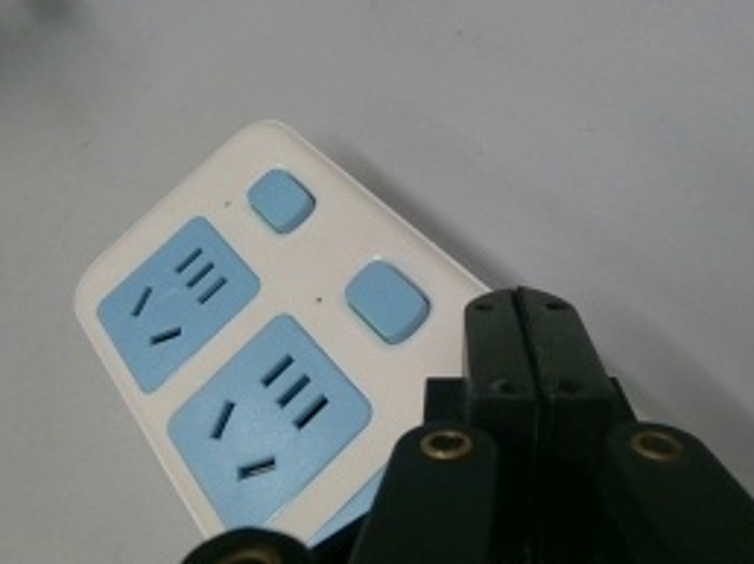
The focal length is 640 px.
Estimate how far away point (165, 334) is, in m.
0.141
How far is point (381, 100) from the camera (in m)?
0.197
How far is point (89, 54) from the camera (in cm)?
26.8
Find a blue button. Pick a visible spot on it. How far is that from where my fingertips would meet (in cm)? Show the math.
Where the fingertips would meet: at (499, 331), depth: about 11.2 cm
Blue button: at (387, 299), depth: about 12.5 cm
Ahead = object depth - fingertip depth = 12.5 - 11.2 = 1.3 cm
Right of the fingertips: about -2.1 cm
Down from the fingertips: about -0.6 cm
Straight-line distance = sqrt(ahead^2 + right^2 + down^2) = sqrt(1.3^2 + (-2.1)^2 + (-0.6)^2) = 2.5 cm
